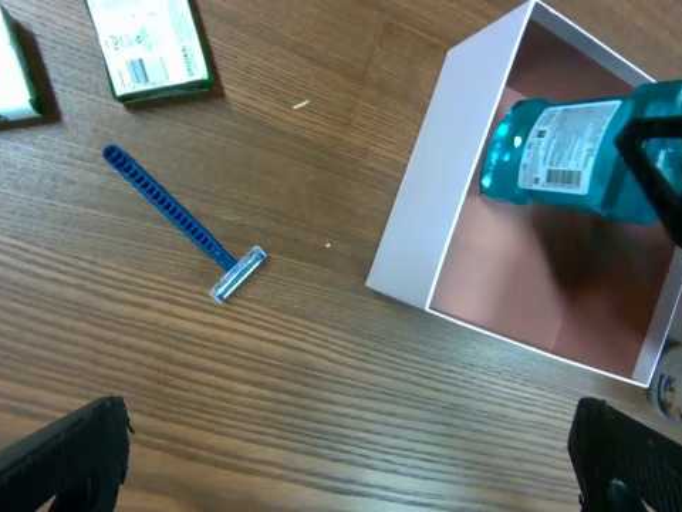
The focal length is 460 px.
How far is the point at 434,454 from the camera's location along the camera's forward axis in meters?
0.369

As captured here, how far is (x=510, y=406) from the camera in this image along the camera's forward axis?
0.388 metres

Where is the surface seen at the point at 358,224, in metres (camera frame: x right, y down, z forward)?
(0.013, -0.023, 0.334)

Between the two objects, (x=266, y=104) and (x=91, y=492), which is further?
(x=266, y=104)

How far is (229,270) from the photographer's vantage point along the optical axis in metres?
0.302

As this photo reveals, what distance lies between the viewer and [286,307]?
323 mm

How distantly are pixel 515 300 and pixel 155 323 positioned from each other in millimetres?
276

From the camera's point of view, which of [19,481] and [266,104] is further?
[266,104]

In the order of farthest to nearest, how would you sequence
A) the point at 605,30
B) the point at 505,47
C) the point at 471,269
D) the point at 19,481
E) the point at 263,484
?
1. the point at 605,30
2. the point at 471,269
3. the point at 263,484
4. the point at 505,47
5. the point at 19,481

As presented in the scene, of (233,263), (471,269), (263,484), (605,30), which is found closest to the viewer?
(233,263)

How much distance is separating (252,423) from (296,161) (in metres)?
0.184

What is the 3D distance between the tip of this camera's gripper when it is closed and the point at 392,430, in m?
0.282

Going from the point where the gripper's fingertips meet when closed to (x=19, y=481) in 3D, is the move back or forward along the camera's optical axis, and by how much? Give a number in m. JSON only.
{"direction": "back", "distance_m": 0.029}

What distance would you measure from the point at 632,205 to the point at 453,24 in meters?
0.192

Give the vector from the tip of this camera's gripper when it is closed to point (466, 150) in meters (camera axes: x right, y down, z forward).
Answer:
(0.073, -0.096, 0.174)

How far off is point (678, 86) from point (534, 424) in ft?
0.941

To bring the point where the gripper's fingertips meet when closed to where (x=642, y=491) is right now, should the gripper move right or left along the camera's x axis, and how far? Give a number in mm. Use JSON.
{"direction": "right", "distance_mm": 47}

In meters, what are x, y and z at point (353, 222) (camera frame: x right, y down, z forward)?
(0.009, -0.024, 0.333)

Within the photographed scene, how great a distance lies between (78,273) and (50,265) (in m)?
0.016

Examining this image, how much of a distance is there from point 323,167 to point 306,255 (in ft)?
0.205

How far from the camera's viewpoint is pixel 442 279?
35.6 centimetres

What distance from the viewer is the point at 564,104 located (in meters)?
0.288

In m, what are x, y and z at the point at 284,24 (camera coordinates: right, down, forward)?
(-0.037, -0.154, 0.308)

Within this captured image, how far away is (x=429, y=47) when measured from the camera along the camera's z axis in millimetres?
341

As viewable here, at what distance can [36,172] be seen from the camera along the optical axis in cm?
27.2

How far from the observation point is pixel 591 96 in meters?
0.329
